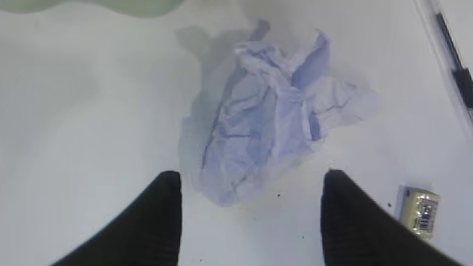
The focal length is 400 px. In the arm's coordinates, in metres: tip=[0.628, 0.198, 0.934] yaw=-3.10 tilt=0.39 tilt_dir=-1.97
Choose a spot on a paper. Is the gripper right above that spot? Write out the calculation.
Paper: at (270, 116)
Spot straight below the gripper: (212, 140)
Gap right in the picture ≈ 0.031 m
Gap up in the picture ≈ 0.017 m
Picture right, in the arm's axes = (cos(yaw), sin(yaw)) = (cos(-3.10), sin(-3.10)) = (-0.999, -0.042)
Picture up, in the arm's axes = (-sin(yaw), cos(yaw)) = (0.042, -0.999)
Move = gap right * picture right + gap up * picture up = 0.031 * (-0.999, -0.042) + 0.017 * (0.042, -0.999) = (-0.030, -0.018) m
Target = tip + move = (0.628, 0.198) + (-0.030, -0.018) = (0.598, 0.180) m
Distance to move = sqrt((-0.030)^2 + (-0.018)^2) = 0.035 m
Lined up (within 0.02 m)? 0.035 >= 0.02, so no
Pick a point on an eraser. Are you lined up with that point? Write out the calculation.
Eraser: at (417, 211)
Spot straight below the gripper: (212, 140)
Gap right in the picture ≈ 0.152 m
Gap up in the picture ≈ -0.055 m
Picture right, in the arm's axes = (cos(yaw), sin(yaw)) = (cos(-3.10), sin(-3.10)) = (-0.999, -0.042)
Picture up, in the arm's axes = (-sin(yaw), cos(yaw)) = (0.042, -0.999)
Move = gap right * picture right + gap up * picture up = 0.152 * (-0.999, -0.042) + (-0.055) * (0.042, -0.999) = (-0.154, 0.049) m
Target = tip + move = (0.628, 0.198) + (-0.154, 0.049) = (0.474, 0.247) m
Distance to move = sqrt((-0.154)^2 + 0.049^2) = 0.162 m
Lined up (within 0.02 m)? 0.162 >= 0.02, so no
